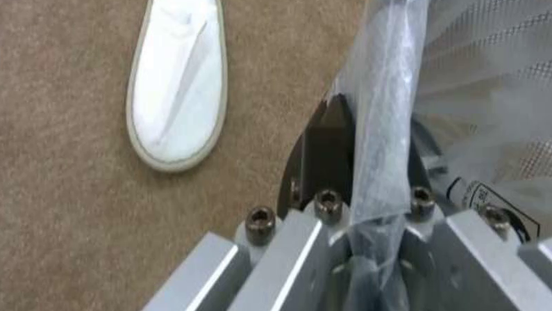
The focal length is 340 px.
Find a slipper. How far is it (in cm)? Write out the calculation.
Pixel: (177, 51)
Opposite edges: (138, 42), (225, 55)
Size in pixels = sqrt((225 - 138)**2 + (55 - 42)**2) = 88 px
Physical size ~ 10.3 cm
Depth = focal length * physical size / size in pixels = 340 * 10.3 / 88 = 39.8 cm
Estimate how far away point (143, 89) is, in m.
0.38
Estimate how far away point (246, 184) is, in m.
0.41
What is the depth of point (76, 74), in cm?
38.1
